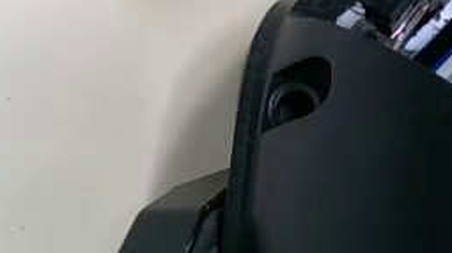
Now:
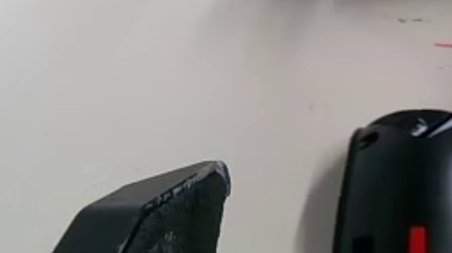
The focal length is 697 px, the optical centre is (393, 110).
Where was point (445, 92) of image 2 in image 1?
out of view
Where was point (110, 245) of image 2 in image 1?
on the gripper
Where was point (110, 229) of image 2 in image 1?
on the gripper
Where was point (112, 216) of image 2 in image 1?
on the gripper
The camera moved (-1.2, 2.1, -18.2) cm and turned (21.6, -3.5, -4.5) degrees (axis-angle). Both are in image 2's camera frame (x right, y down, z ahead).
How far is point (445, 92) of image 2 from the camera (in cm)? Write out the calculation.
In image 1: out of view, so can't triangulate
Estimated depth ≈ 32.0 cm
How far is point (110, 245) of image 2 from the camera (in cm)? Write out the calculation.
In image 1: it moves with the camera, so can't triangulate
Estimated depth ≈ 6.8 cm
